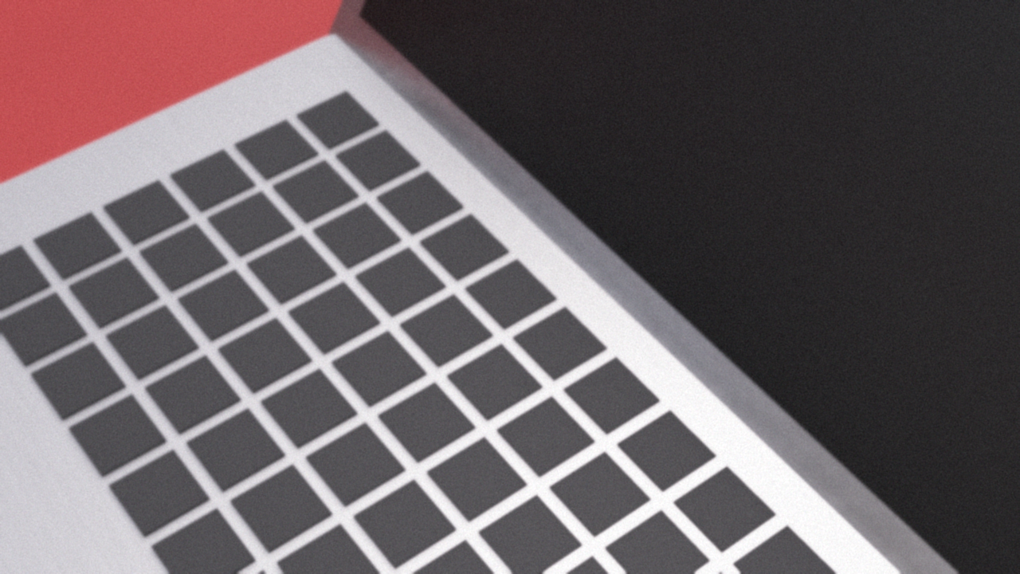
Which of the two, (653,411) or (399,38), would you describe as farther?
(399,38)

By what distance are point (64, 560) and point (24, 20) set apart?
197 millimetres

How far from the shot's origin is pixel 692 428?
0.350 meters

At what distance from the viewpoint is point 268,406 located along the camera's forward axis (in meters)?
0.351

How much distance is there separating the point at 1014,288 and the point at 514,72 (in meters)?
0.141

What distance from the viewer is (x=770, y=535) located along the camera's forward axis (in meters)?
0.330

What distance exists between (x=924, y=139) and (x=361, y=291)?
0.137 meters

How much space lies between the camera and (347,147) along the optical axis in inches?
16.08

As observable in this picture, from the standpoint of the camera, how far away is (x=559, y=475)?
34.1 centimetres

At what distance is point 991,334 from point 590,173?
0.356ft

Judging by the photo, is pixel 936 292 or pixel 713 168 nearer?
pixel 936 292

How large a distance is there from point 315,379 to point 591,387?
63mm

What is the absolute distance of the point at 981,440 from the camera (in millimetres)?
311

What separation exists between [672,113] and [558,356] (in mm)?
62

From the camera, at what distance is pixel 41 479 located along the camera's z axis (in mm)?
339

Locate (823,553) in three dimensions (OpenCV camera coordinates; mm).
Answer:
(66, 56, 329)

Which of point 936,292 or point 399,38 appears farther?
point 399,38

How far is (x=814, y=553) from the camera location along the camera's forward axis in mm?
328

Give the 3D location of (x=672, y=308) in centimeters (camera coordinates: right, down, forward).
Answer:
(3.8, 0.5, 36.2)

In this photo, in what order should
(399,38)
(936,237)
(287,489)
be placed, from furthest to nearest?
(399,38) → (287,489) → (936,237)

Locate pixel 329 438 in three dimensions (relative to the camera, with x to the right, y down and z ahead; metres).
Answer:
(-0.040, 0.034, 0.347)

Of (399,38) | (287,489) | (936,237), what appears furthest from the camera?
(399,38)

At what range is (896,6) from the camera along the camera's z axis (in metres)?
0.319
